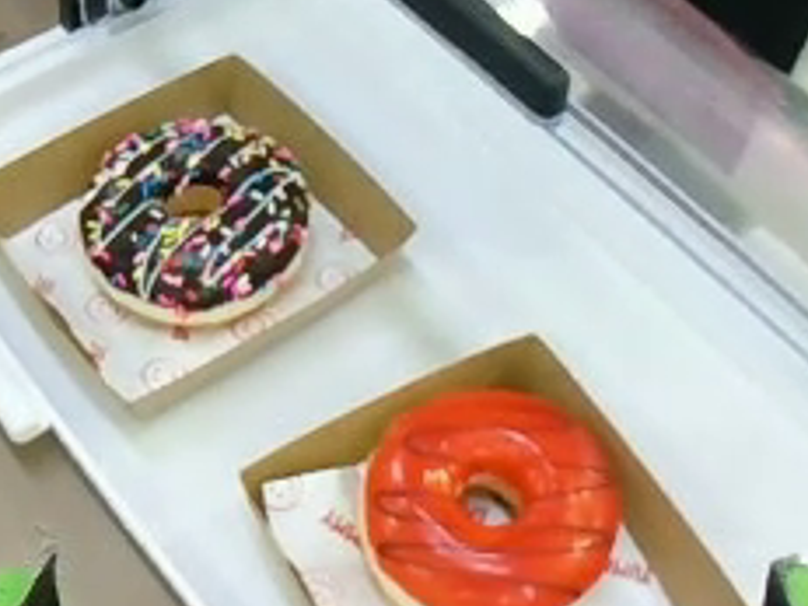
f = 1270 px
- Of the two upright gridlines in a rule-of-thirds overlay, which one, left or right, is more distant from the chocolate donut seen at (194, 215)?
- Right.
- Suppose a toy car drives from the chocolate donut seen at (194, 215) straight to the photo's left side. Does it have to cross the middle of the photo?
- No.
